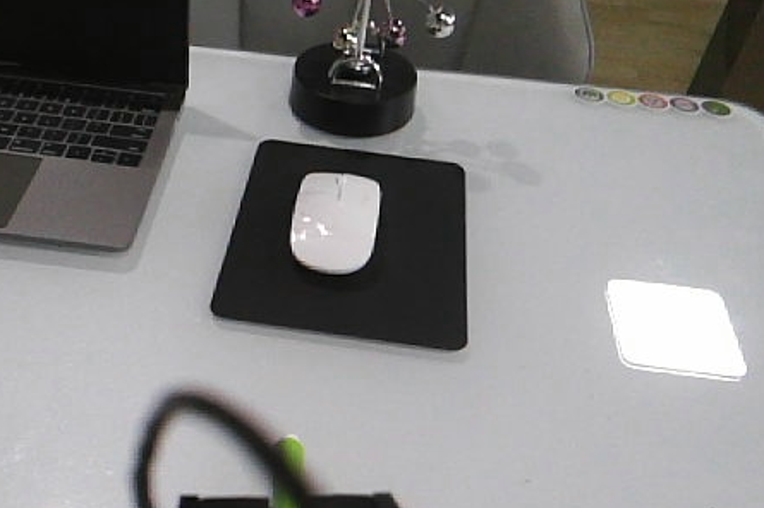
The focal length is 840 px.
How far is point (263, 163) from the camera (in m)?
0.652
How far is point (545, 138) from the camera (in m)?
0.703
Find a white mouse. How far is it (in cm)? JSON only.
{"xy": [333, 223], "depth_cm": 57.4}
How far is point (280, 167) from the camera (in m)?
0.652
